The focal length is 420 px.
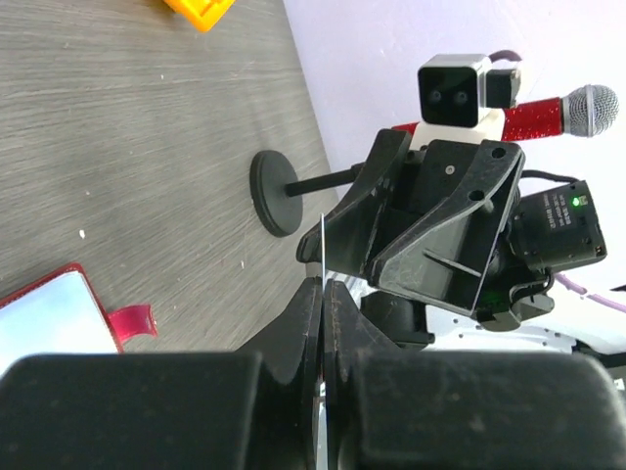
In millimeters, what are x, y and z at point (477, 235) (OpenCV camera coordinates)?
(91, 0, 230)

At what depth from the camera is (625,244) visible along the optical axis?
0.678 metres

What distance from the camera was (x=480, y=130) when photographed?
27.0 centimetres

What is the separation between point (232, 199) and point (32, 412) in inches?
16.85

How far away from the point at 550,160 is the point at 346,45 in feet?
1.264

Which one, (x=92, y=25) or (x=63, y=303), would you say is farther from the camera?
(x=92, y=25)

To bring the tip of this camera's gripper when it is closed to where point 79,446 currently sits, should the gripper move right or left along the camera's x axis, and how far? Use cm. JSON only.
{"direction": "left", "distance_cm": 1.9}

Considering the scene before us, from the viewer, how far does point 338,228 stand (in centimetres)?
23.1

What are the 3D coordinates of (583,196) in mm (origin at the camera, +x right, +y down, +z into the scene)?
(185, -26, 280)

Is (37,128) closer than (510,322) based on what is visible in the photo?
Yes

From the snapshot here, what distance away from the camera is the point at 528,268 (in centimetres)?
31.3

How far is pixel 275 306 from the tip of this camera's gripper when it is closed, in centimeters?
35.6

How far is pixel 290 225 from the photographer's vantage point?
0.536 m

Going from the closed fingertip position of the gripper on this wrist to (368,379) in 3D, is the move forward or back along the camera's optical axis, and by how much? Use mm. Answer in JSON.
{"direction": "back", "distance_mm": 116}

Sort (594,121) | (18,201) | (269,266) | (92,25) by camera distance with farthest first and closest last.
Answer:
(269,266) > (594,121) > (92,25) > (18,201)

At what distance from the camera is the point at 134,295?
313mm

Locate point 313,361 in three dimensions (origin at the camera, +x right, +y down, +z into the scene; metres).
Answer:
(0.000, 0.024, 0.082)

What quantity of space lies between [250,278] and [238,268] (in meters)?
0.025

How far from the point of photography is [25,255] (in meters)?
0.247

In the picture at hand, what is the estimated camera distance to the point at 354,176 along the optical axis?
1.598ft

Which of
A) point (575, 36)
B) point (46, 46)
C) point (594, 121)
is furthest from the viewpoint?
point (575, 36)

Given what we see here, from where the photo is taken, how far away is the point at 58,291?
24.9 centimetres

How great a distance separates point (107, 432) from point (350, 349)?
5.9 centimetres

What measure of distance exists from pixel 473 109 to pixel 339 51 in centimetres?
50.9

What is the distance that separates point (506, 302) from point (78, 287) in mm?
307

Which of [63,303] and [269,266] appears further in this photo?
[269,266]

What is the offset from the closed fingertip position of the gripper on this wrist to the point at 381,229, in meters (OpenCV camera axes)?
(0.041, -0.022, 0.113)
